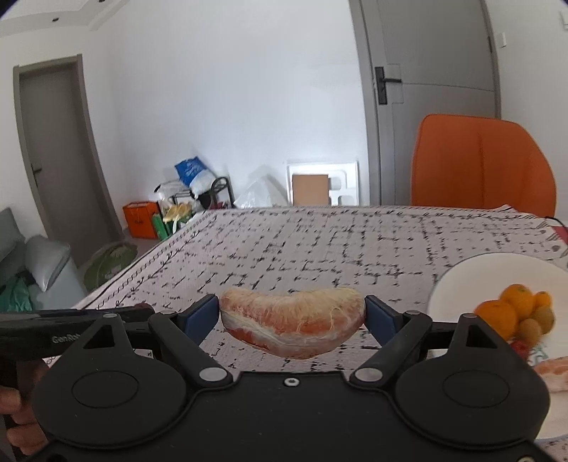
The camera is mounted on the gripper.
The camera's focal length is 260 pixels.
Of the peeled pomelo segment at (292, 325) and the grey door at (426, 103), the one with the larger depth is the grey door.
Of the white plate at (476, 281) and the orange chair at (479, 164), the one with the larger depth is the orange chair.
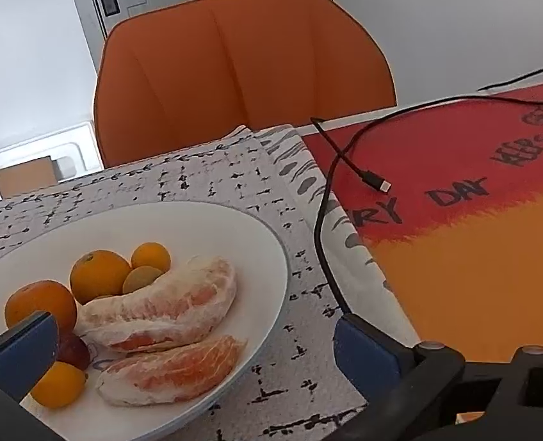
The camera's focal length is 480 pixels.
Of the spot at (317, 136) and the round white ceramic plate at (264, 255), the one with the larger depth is the spot at (317, 136).
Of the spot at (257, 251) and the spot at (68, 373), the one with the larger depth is the spot at (257, 251).
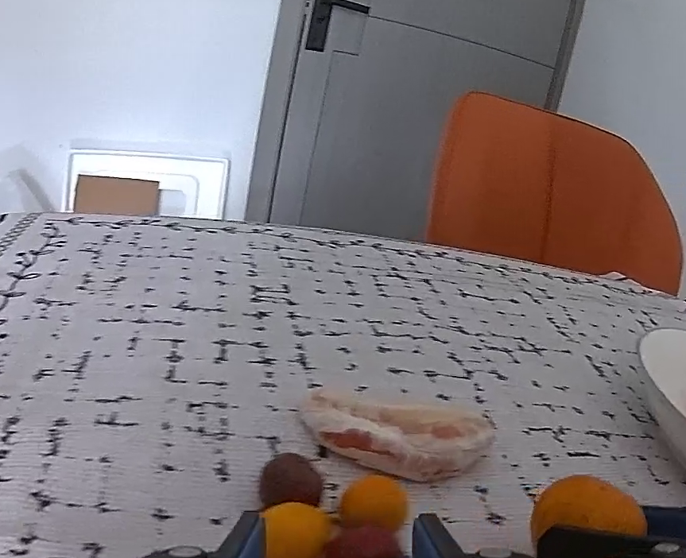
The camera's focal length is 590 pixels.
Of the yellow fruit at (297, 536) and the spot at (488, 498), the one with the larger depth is the spot at (488, 498).
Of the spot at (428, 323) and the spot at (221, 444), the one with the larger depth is the spot at (428, 323).
